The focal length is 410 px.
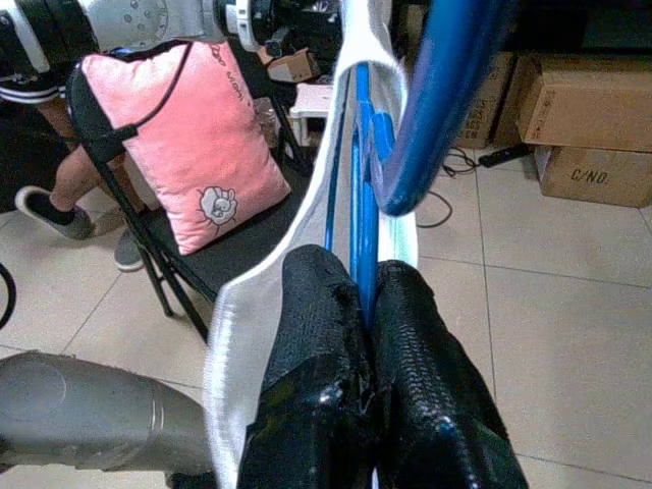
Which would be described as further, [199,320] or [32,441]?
[199,320]

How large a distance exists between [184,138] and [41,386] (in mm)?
554

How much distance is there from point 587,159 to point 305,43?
50.22 inches

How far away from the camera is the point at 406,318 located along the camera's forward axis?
0.230 ft

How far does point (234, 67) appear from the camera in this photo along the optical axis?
2.668ft

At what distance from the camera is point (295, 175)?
40.90 inches

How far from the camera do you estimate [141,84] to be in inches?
28.49

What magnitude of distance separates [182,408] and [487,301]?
2.961 feet

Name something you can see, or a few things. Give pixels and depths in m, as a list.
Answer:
- pink pillow (183, 153): 0.791 m

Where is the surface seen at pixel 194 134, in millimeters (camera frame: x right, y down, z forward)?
(-258, -206, 791)

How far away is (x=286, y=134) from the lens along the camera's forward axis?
108.0 cm

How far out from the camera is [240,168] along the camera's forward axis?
86.5 centimetres

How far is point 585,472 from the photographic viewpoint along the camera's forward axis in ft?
2.79

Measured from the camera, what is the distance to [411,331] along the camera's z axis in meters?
0.07

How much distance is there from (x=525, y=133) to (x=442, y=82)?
1458mm

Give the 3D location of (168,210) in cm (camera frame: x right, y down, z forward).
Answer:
(-32.6, -6.3, 83.8)

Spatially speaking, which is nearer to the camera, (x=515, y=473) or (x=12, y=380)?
(x=515, y=473)

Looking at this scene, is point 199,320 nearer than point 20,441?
No
